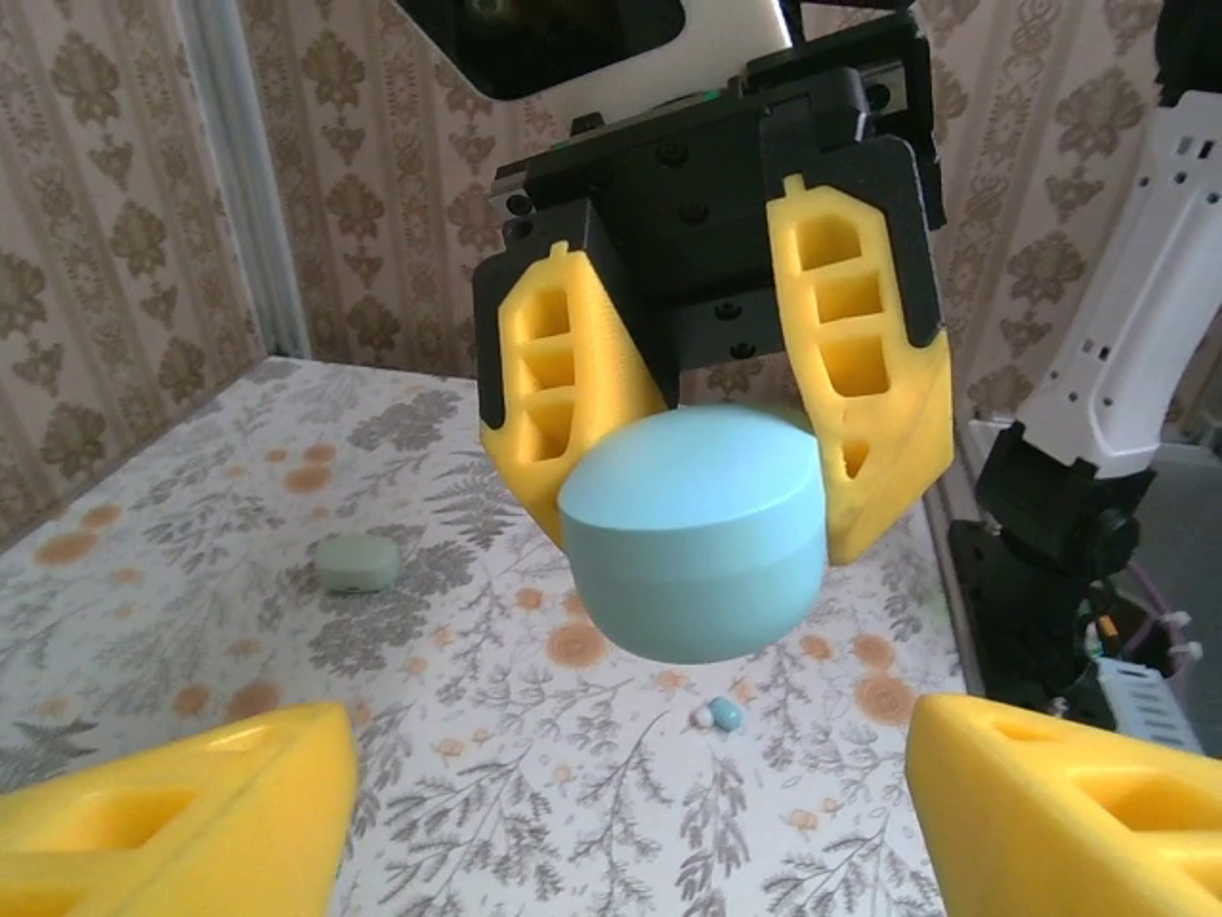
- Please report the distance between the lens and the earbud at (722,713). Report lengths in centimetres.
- 44.5 centimetres
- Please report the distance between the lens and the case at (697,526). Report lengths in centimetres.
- 9.6 centimetres
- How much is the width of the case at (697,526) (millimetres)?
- 38 millimetres
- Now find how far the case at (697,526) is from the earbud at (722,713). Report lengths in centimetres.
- 38.1 centimetres
